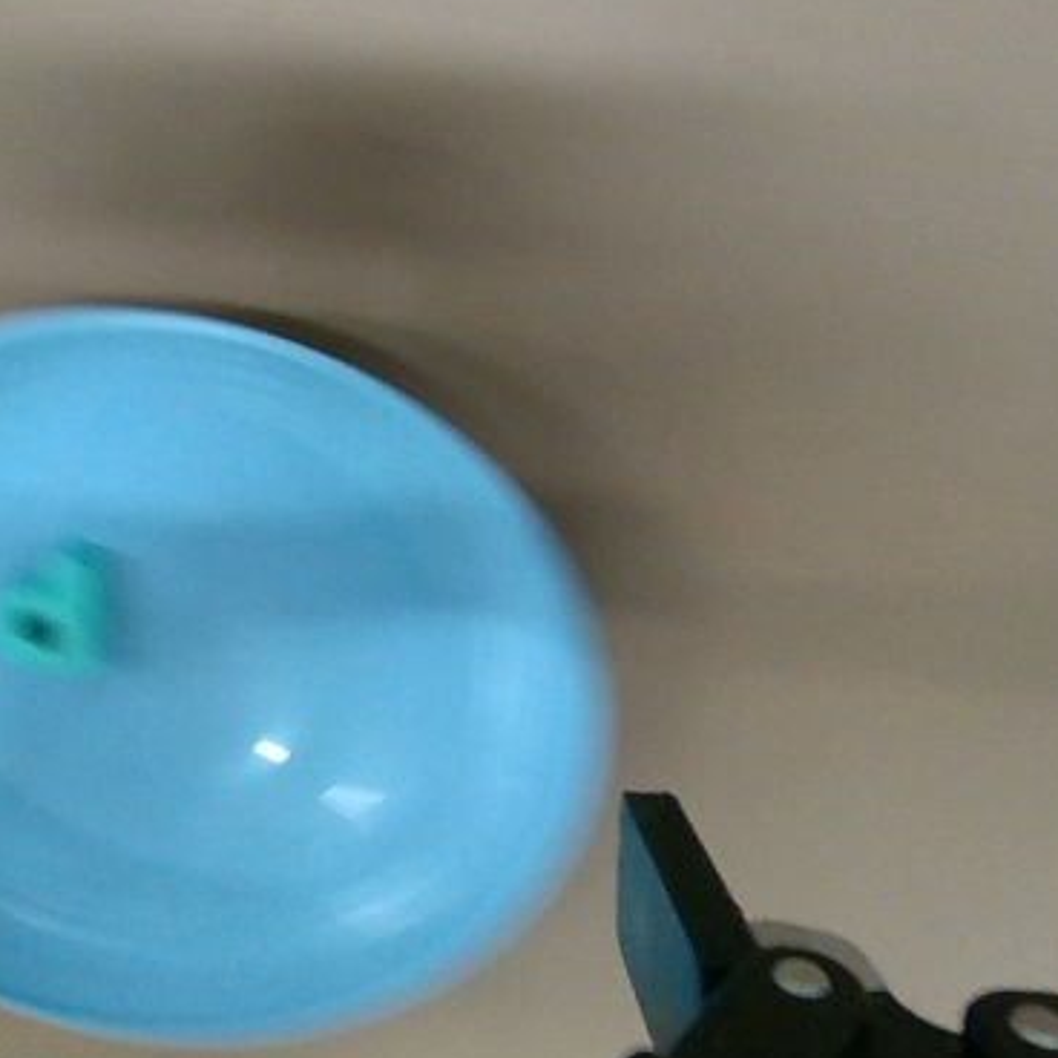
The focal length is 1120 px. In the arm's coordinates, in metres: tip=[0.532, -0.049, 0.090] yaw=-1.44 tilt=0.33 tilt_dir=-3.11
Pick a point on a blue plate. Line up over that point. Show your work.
Blue plate: at (303, 472)
Where the gripper would land: (334, 511)
Offset right in the picture ≈ -0.006 m
Offset up in the picture ≈ 0.010 m
Picture right, in the arm's axes = (cos(yaw), sin(yaw)) = (cos(-1.44), sin(-1.44)) = (0.130, -0.991)
Picture up, in the arm's axes = (-sin(yaw), cos(yaw)) = (0.991, 0.130)
Move = offset right · picture right + offset up · picture up = -0.006 · (0.130, -0.991) + 0.010 · (0.991, 0.130) = (0.009, 0.007) m
Goal = tip + move = (0.532, -0.049) + (0.009, 0.007) = (0.541, -0.042) m
Distance to move = √(0.009² + 0.007²) = 0.011 m
Already lined up (within 0.02 m)? 0.011 < 0.02, so yes
